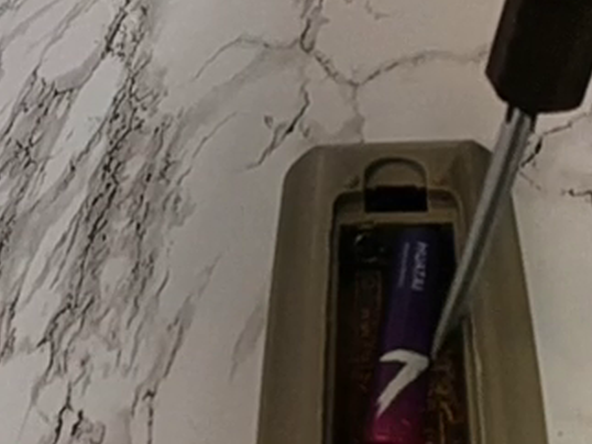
Estimate the distance between the camera and point x=435, y=65. -> 17.4 cm
Depth of point x=296, y=298 from the viewer? -> 11.2 cm
How much distance separates the camera from point x=32, y=105? -> 26.7 cm
Checking: how far is point x=398, y=118 from point x=526, y=21? -> 10.1 cm
How much distance separates the camera from point x=545, y=279? -> 12.2 cm
